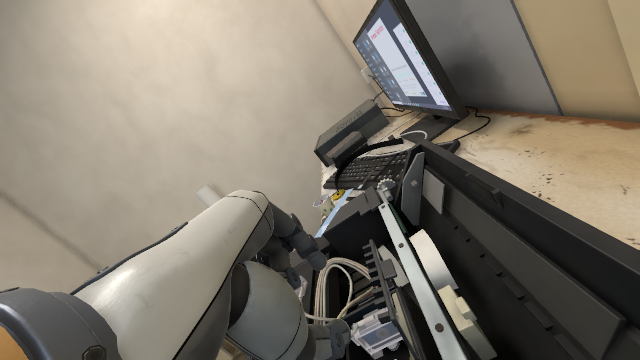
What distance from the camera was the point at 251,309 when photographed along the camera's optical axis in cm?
8.7

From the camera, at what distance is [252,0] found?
1404mm

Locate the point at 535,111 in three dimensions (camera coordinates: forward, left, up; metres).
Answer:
(0.443, -0.388, 0.123)

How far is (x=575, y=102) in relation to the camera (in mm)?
365

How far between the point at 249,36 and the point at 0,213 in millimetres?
2147

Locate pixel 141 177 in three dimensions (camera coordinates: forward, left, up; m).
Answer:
(1.758, 1.276, 0.018)

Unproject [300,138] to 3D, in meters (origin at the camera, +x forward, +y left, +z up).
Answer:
(1.662, 0.132, 0.280)

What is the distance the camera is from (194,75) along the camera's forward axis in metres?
1.535

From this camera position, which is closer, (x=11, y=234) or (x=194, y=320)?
(x=194, y=320)

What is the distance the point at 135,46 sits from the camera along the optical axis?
58.38 inches

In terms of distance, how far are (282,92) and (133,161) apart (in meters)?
1.158

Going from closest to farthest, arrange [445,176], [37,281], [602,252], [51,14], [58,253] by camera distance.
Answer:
[602,252]
[445,176]
[51,14]
[37,281]
[58,253]

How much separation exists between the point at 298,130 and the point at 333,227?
1343mm

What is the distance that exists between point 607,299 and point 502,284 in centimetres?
6.6

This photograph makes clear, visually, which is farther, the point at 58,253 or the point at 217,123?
the point at 58,253

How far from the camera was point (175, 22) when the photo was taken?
144.1 cm

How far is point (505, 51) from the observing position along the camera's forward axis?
16.32 inches

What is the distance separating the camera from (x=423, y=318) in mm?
213

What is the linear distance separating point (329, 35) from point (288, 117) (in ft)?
1.778

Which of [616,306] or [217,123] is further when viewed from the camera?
[217,123]

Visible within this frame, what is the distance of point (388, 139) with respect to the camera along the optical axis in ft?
2.801

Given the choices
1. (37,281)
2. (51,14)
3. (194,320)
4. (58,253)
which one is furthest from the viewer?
(58,253)

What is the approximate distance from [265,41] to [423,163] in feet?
4.930
